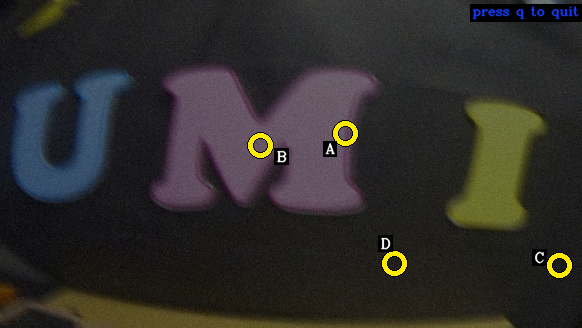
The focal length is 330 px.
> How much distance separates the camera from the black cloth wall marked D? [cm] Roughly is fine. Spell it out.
Fifty-five centimetres.
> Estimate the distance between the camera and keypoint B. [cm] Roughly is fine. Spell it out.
Fifty-five centimetres.
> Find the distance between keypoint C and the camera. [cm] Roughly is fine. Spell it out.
Fifty centimetres.
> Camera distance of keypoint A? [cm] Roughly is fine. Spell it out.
Fifty-four centimetres.
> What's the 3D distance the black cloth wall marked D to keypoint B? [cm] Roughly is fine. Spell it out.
Thirty-four centimetres.
